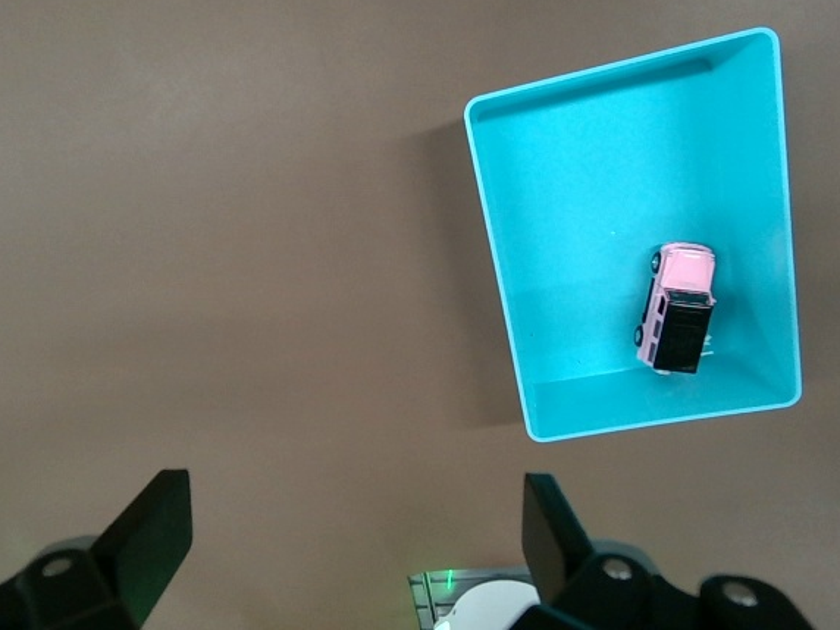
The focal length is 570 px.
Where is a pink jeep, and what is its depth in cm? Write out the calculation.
Position in the image: (679, 307)
Endpoints: (661, 371), (691, 244)
Size in the image = √((691 - 661)² + (371 - 244)²) = 130 px
Real size ≈ 12.5 cm
Depth = focal length × real size / size in the image = 570 × 12.5 / 130 = 54.8 cm
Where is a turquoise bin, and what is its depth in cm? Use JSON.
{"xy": [613, 160], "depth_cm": 54.9}
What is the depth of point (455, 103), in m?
0.553
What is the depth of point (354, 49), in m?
0.550
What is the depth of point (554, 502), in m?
0.130
